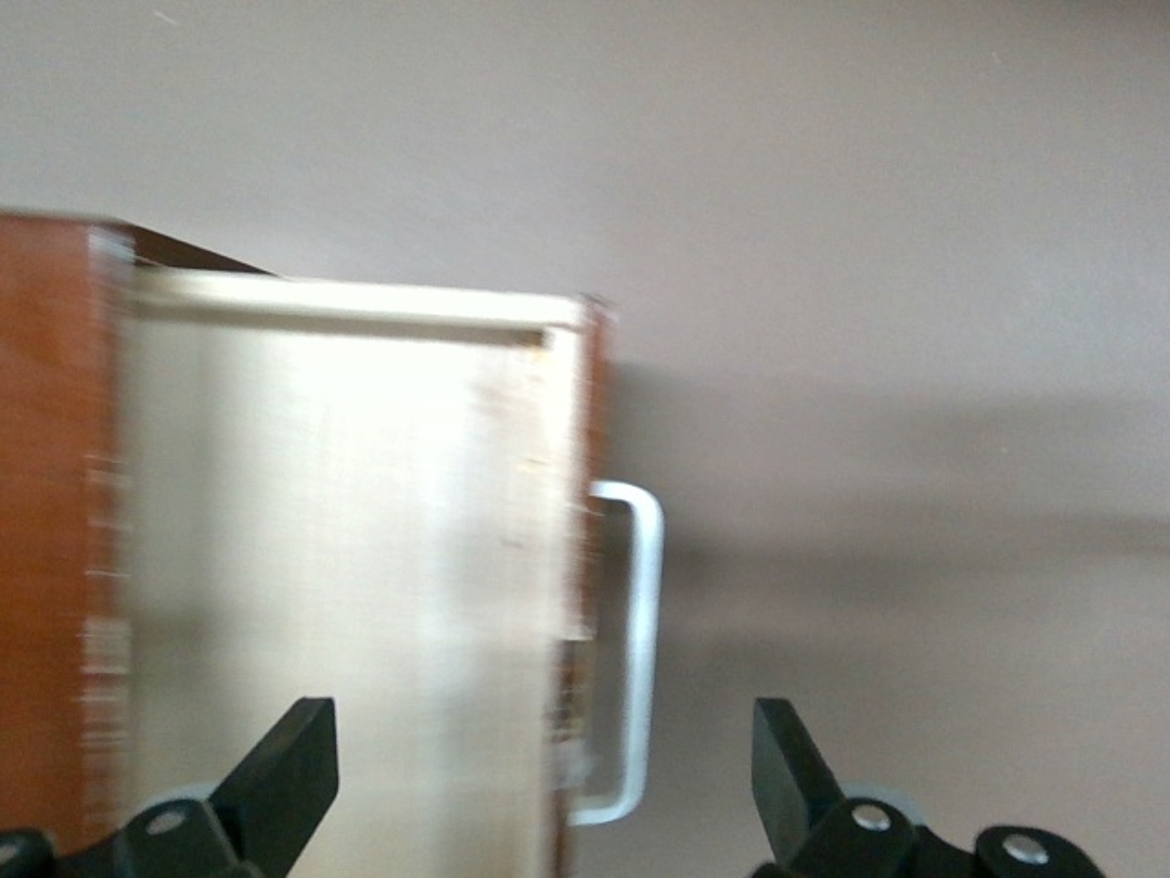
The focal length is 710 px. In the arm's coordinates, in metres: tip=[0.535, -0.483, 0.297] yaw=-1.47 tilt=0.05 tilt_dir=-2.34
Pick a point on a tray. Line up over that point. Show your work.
Tray: at (339, 549)
Where the gripper would land: (557, 550)
Error right in the image ≈ -0.105 m
Error up in the image ≈ -0.007 m
Image right, in the arm's axes = (cos(yaw), sin(yaw)) = (cos(-1.47), sin(-1.47)) = (0.101, -0.995)
Image up, in the arm's axes = (-sin(yaw), cos(yaw)) = (0.995, 0.101)
Move = error right * image right + error up * image up = -0.105 * (0.101, -0.995) + (-0.007) * (0.995, 0.101) = (-0.018, 0.104) m
Target = tip + move = (0.535, -0.483) + (-0.018, 0.104) = (0.517, -0.379) m
Distance to move = sqrt((-0.018)^2 + 0.104^2) = 0.106 m
Lined up to begin with (within 0.02 m)? 0.106 >= 0.02, so no
